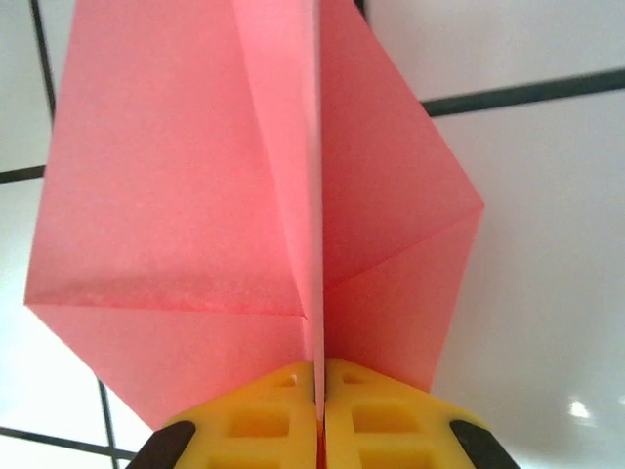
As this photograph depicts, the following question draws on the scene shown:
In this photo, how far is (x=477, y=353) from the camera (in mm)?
89

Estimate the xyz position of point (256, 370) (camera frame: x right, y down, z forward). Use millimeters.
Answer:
(-16, 37, 108)

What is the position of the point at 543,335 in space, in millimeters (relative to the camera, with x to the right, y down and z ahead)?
(50, 21, 83)

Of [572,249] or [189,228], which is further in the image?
[189,228]

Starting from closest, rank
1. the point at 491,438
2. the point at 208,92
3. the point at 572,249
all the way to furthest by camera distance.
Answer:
the point at 491,438
the point at 572,249
the point at 208,92

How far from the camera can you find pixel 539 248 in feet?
0.266

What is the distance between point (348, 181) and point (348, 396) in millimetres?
46

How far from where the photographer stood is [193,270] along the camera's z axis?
10.8 cm

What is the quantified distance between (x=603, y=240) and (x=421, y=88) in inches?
1.92

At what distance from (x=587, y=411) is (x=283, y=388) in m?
0.066

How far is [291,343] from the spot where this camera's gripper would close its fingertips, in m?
0.014

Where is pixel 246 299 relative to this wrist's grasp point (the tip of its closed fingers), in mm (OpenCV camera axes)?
(-20, -18, 12)

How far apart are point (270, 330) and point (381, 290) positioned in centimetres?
3.3

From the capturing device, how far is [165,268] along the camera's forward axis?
0.362 feet

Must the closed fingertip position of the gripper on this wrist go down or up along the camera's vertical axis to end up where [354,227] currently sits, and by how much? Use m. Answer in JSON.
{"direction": "up", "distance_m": 0.037}

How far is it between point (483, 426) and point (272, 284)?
0.194ft

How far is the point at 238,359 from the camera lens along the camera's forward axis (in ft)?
0.355

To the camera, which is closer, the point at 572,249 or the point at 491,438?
the point at 491,438

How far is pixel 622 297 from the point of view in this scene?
77mm

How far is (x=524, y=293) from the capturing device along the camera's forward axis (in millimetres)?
83

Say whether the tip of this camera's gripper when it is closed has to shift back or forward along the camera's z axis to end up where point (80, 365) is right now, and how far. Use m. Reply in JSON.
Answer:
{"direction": "forward", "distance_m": 0.042}

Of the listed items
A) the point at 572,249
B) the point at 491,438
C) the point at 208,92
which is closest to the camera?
the point at 491,438

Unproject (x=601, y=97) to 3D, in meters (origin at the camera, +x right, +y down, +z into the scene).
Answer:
(0.056, -0.027, 0.074)

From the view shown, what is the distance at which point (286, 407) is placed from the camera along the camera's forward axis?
69 mm

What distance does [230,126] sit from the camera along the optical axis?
0.330ft

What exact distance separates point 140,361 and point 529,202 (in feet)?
0.370
